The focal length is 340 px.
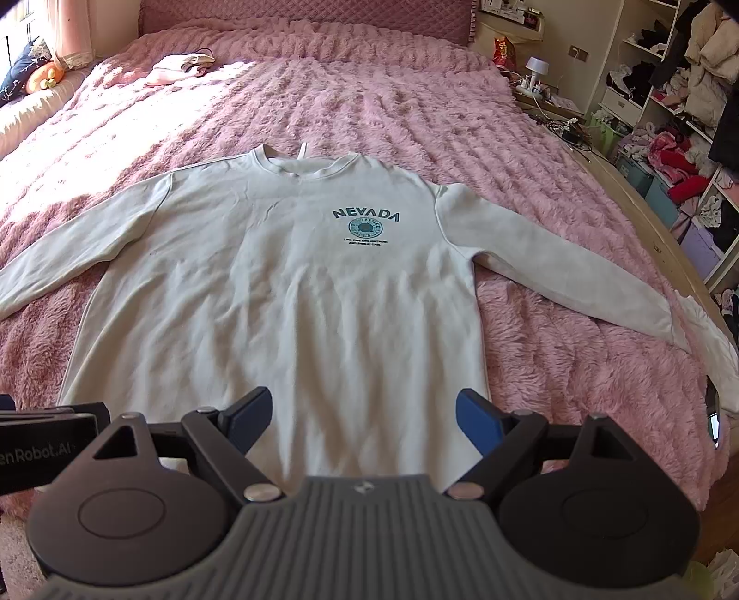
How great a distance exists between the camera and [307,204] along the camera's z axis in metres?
0.494

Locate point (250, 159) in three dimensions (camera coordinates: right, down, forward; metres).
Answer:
(-0.207, -0.273, 0.559)

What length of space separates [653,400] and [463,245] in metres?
0.346

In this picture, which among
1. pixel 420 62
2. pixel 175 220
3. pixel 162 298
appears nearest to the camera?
pixel 162 298

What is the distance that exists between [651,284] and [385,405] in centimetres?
57.3

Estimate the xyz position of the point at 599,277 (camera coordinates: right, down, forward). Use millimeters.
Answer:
(373, -53, 455)

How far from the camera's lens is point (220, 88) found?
2.860 feet

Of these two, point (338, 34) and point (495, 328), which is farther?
point (338, 34)

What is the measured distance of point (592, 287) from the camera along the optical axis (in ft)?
1.447

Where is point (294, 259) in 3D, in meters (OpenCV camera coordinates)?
(-0.088, -0.064, 0.423)

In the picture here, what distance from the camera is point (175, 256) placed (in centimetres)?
40.4

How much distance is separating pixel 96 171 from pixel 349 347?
25.88 inches

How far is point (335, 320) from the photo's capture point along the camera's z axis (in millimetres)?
373

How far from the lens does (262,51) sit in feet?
3.905

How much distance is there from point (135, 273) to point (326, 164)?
35.8 centimetres

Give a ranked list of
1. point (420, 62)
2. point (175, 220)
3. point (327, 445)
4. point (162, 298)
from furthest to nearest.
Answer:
point (420, 62) > point (175, 220) > point (162, 298) > point (327, 445)

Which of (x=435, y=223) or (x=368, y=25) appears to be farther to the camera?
(x=368, y=25)

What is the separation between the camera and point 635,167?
5.126 ft

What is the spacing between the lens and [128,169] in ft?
1.704

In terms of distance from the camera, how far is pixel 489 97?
1036 millimetres

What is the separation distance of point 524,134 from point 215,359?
3.318 ft

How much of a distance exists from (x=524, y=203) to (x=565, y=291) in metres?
0.217

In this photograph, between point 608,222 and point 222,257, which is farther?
point 608,222
